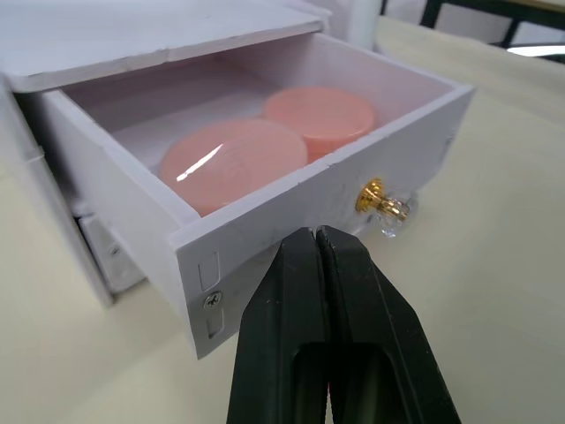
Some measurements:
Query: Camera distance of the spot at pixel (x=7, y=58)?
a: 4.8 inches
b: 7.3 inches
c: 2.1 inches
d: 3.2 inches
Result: a
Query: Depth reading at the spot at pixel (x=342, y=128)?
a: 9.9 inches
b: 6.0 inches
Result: b
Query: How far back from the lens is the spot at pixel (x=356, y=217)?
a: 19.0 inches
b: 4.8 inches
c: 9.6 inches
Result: b
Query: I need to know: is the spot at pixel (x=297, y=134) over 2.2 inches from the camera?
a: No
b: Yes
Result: b
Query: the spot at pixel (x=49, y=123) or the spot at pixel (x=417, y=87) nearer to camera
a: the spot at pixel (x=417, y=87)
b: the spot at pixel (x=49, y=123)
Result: b
